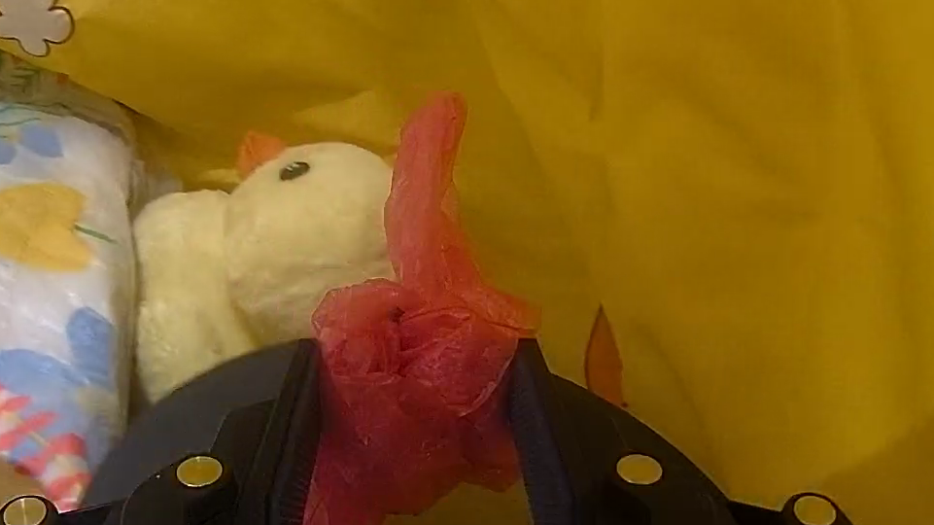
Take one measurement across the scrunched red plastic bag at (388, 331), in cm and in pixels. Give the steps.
True size: about 4.0 cm
Endpoints: (314, 327), (519, 339)
Size in pixels = sqrt((519 - 314)^2 + (339 - 327)^2) = 205 px
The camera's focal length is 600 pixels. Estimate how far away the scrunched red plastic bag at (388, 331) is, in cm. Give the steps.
Depth = focal length * true size / size in pixels = 600 * 4.0 / 205 = 11.7 cm
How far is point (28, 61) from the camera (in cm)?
35.6
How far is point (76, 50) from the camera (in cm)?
34.8
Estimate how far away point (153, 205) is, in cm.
38.0
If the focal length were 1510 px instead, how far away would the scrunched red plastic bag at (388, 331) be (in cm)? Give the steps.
Depth = focal length * true size / size in pixels = 1510 * 4.0 / 205 = 29.5 cm
